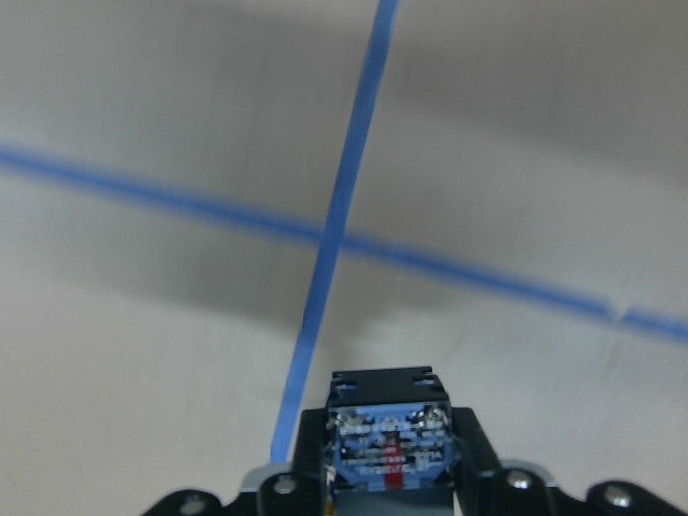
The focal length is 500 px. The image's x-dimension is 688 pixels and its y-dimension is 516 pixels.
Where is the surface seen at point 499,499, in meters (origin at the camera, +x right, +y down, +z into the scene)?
(0.033, 0.051, 0.106)

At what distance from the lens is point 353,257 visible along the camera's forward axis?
258 millimetres

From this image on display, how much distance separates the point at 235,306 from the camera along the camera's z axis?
25.9 centimetres

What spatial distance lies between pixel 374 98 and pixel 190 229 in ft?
0.37

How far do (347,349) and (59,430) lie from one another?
160 millimetres

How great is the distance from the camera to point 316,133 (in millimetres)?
249

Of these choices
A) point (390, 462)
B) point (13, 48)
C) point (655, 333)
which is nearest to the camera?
point (390, 462)

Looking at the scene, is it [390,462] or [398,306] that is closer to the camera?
[390,462]

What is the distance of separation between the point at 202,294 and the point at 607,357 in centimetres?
21.8

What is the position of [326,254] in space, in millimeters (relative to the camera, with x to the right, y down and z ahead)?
(-11, -3, 257)

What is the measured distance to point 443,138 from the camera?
0.25 meters

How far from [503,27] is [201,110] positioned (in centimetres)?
15.4

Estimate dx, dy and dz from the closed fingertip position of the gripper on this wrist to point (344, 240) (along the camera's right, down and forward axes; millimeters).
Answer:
(-14, -68, 96)

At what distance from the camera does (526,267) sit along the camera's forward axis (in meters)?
0.26

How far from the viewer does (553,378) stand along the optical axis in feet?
0.88

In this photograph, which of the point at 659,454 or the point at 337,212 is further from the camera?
the point at 659,454

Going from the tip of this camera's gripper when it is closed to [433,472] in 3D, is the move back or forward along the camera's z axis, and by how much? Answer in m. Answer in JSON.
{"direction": "back", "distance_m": 0.022}

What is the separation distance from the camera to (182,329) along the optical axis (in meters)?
0.26

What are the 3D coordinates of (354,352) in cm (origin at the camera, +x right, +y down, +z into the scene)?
(0.4, 4.9, 26.4)

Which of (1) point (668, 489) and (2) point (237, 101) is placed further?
(1) point (668, 489)

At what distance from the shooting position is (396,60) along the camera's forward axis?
0.806 feet

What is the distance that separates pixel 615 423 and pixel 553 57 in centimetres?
19.7

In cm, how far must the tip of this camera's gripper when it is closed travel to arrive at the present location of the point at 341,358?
10.6

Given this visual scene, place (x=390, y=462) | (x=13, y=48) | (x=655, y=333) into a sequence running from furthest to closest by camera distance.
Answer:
(x=655, y=333)
(x=13, y=48)
(x=390, y=462)

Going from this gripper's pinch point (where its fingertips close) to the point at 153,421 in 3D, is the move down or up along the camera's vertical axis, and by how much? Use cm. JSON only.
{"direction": "down", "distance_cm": 2.9}

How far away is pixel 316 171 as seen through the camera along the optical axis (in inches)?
9.91

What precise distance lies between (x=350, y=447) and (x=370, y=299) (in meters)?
0.13
